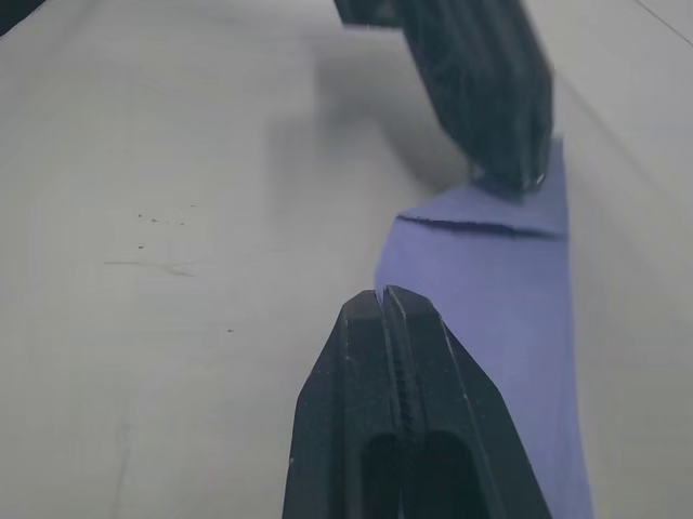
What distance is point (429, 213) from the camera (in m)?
0.133

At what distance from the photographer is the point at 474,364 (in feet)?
0.227

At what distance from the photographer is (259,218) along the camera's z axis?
14.3cm

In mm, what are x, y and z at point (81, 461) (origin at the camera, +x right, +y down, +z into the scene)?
(-60, 47, 95)

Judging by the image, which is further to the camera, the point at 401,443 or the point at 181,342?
the point at 181,342

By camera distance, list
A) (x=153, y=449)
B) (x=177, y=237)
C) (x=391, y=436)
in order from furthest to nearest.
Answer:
(x=177, y=237), (x=153, y=449), (x=391, y=436)

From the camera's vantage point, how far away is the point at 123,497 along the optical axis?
0.303 ft

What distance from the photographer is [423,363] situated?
66 mm

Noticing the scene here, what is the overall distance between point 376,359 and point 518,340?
5.4 centimetres

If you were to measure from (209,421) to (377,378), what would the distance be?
2.31 inches

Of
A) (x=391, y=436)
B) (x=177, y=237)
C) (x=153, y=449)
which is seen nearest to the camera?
(x=391, y=436)

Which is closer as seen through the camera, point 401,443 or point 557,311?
point 401,443

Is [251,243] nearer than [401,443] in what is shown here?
No

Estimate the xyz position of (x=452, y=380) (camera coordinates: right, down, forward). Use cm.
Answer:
(1.6, 1.9, 6.5)

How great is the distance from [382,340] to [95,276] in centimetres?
9.5

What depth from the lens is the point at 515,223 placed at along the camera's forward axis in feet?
0.427

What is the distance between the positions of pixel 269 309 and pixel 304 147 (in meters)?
0.075

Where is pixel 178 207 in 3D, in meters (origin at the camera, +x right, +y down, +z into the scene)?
(-0.057, -0.017, 0.143)

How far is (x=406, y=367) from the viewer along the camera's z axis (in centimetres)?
6.5

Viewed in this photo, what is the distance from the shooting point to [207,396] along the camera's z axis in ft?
0.350

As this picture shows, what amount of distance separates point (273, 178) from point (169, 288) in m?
0.055

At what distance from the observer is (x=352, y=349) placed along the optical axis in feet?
0.228

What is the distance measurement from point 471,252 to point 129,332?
0.097 metres
